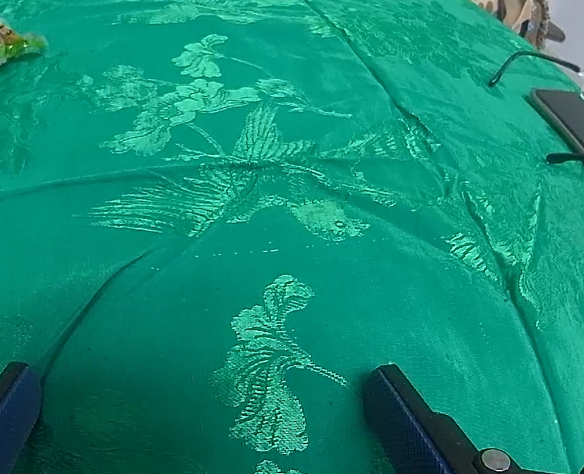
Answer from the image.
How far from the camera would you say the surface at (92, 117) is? Approx. 17.9 centimeters.
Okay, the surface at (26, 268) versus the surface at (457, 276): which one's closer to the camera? The surface at (26, 268).
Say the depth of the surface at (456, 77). Approx. 25.9 centimeters.
